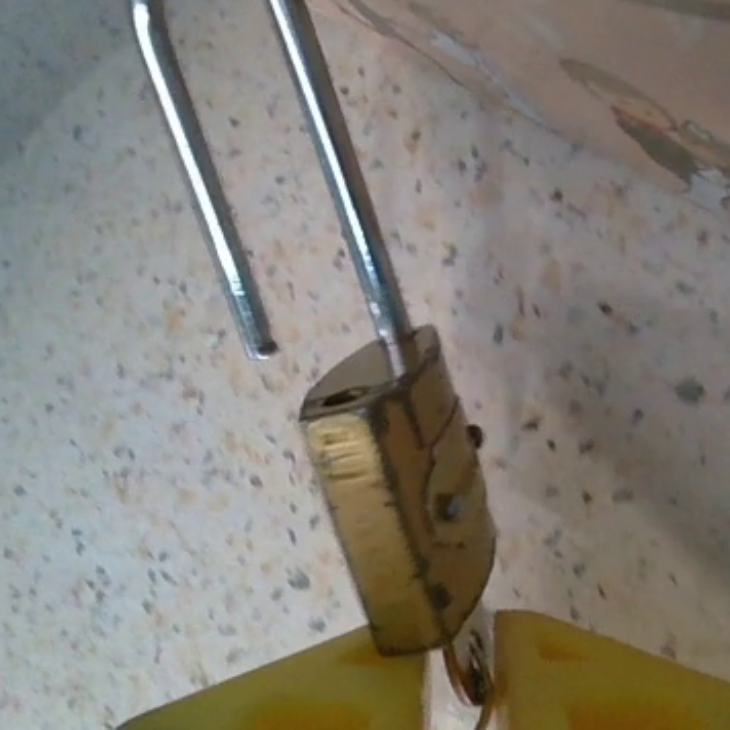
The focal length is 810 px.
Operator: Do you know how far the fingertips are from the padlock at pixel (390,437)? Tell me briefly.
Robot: The padlock at pixel (390,437) is located 3 cm from the end effector's fingertips.
